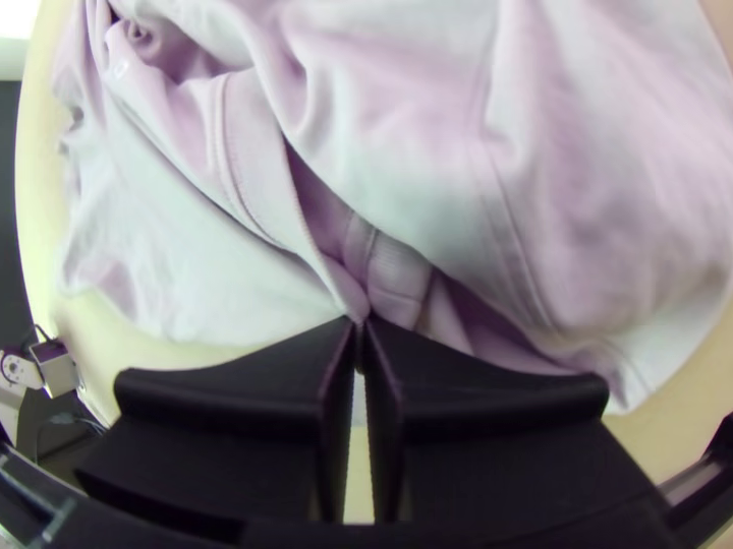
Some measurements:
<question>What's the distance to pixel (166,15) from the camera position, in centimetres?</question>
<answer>11.6 cm.</answer>
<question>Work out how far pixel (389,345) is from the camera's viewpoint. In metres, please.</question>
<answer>It's 0.074 m away.</answer>
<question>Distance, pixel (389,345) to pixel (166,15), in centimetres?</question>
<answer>I get 18.1 cm.</answer>
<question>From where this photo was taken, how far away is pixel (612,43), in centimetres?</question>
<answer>Estimated at 7.2 cm.</answer>
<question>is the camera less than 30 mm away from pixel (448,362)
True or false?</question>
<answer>False.</answer>
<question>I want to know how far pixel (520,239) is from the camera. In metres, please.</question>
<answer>Estimated at 0.096 m.</answer>
